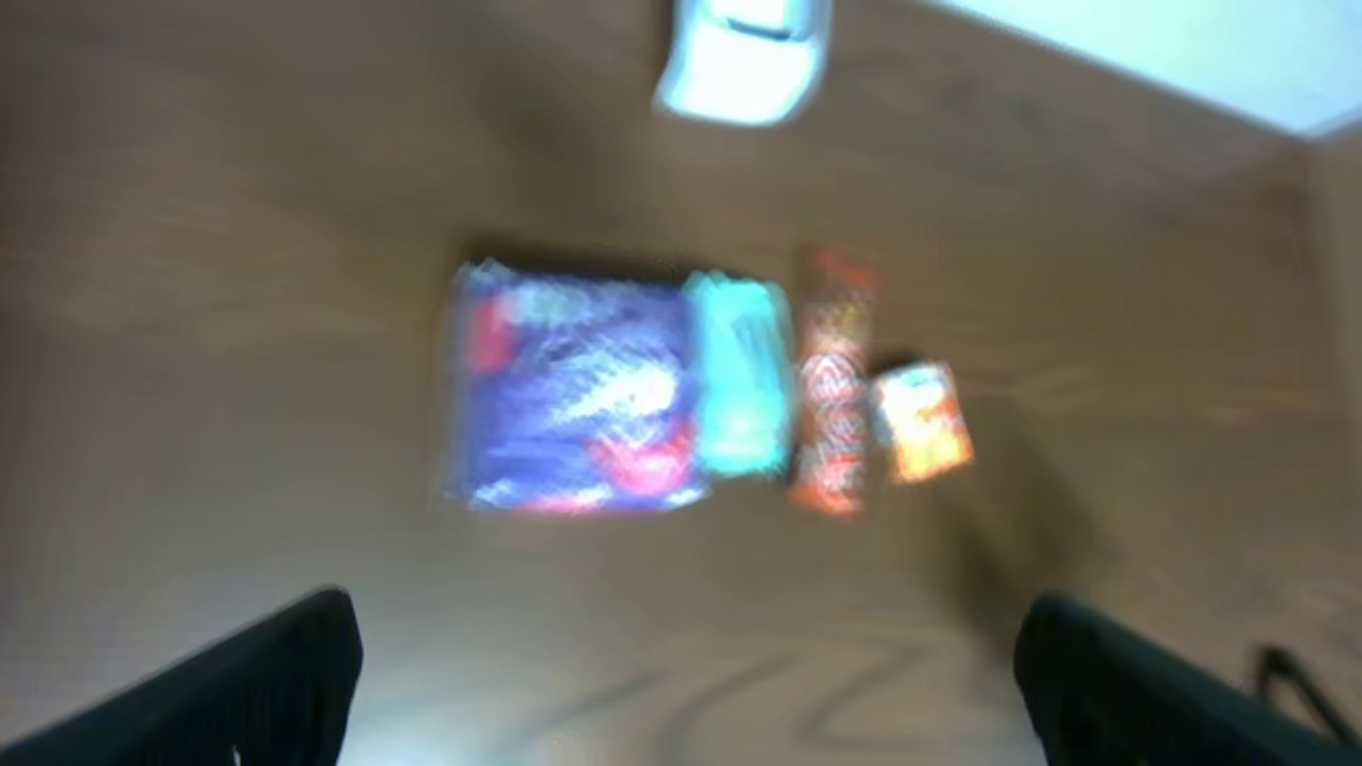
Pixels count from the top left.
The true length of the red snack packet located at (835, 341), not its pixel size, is 188 millimetres.
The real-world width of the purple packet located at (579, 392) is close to 125 millimetres.
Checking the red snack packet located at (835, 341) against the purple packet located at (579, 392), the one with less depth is the purple packet.
